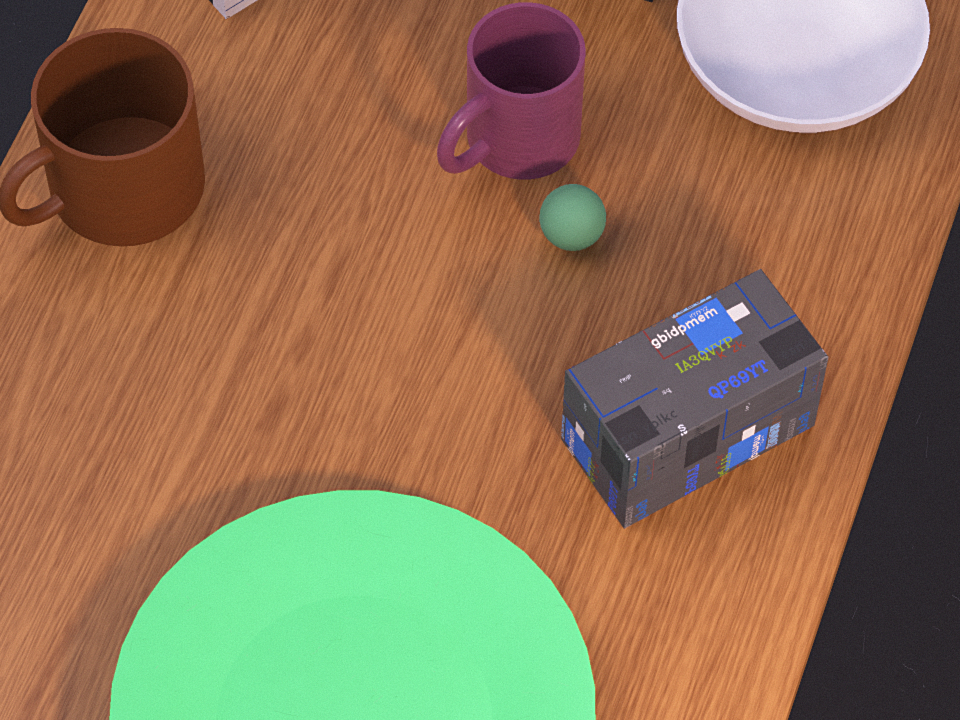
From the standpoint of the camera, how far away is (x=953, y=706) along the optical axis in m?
2.58

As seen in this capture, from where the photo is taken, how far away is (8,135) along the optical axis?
2.87 m

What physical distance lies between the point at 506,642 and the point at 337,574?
0.10 meters

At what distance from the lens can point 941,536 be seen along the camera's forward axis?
265.8 cm

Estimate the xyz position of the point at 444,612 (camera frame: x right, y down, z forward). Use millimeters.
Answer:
(-19, 136, 1643)

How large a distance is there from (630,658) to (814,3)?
1.478ft

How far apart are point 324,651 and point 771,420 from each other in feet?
0.90

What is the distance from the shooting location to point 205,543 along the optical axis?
164.2 cm

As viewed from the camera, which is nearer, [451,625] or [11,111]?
[451,625]

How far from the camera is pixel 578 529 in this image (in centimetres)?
167.5

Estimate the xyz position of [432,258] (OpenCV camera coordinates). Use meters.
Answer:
(-0.027, -0.059, 1.764)

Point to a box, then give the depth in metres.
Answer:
(692, 397), 1.628 metres

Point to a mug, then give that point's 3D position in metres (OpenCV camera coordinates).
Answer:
(113, 117), at (-0.217, -0.143, 1.806)

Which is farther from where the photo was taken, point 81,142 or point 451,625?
point 81,142

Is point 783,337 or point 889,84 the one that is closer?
point 783,337

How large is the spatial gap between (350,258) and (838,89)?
31.2cm

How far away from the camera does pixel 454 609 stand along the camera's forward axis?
1642 millimetres

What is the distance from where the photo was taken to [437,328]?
1.74 meters

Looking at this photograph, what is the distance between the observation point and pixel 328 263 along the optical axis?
176.2 centimetres
